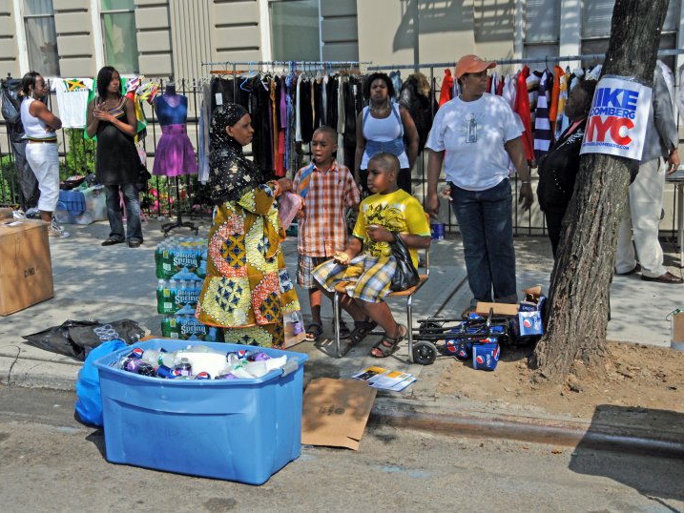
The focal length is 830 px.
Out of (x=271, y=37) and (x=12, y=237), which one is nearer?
(x=12, y=237)

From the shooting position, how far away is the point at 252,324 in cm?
592

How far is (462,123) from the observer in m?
6.56

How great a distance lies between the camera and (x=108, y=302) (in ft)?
26.1

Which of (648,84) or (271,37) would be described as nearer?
(648,84)

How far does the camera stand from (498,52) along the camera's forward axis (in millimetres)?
10979

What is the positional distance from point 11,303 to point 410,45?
636cm

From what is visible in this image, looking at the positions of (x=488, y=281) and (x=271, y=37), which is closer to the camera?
(x=488, y=281)

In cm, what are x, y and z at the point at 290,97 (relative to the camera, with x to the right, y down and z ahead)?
(-63, -194, 1018)

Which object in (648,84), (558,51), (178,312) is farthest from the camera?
(558,51)

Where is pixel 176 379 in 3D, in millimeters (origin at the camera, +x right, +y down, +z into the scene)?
(-892, 659, 4486)

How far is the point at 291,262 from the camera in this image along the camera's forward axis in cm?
939

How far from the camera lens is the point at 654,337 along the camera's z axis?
251 inches

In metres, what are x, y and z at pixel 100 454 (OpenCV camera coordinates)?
(-1.46, 1.20, 5.07)

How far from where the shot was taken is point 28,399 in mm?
6085

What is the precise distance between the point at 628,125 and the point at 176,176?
712 centimetres

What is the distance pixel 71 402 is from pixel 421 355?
253cm

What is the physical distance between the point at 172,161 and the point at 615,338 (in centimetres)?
634

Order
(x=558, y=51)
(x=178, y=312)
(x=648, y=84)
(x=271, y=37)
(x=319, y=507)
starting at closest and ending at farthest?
1. (x=319, y=507)
2. (x=648, y=84)
3. (x=178, y=312)
4. (x=558, y=51)
5. (x=271, y=37)

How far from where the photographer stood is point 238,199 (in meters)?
5.75

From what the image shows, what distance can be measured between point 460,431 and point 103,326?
3184 millimetres

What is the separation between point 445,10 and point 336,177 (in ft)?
17.5

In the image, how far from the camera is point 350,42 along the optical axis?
1218 cm
